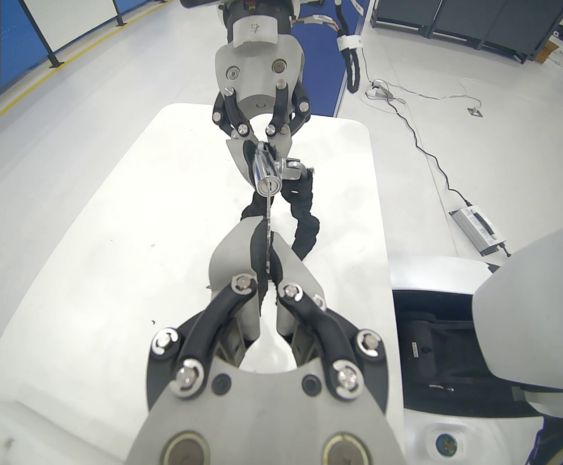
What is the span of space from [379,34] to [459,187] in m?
3.037

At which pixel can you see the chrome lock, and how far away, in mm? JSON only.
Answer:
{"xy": [265, 172], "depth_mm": 142}

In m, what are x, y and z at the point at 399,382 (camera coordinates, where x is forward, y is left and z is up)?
(0.272, -0.177, -0.199)

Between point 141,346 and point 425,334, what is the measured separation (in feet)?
2.432

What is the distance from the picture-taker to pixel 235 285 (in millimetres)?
88

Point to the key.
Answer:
(268, 214)

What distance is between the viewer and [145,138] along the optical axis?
532mm

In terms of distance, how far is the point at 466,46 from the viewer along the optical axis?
2729 mm

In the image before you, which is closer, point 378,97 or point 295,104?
point 295,104

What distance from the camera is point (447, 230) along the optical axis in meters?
1.115

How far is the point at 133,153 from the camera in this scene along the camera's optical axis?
503 millimetres

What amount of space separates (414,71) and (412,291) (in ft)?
9.095

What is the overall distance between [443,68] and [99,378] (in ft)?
12.104

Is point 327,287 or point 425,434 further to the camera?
point 425,434

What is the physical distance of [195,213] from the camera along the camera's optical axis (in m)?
0.411

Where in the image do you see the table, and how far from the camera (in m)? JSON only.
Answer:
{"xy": [132, 229], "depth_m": 0.392}

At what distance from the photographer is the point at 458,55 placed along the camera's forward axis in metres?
2.500

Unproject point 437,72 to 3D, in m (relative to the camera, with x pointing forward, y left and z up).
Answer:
(2.175, -1.899, 1.835)

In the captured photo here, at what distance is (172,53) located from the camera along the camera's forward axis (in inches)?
91.37

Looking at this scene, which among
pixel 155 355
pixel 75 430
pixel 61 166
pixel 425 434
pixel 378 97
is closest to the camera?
pixel 155 355
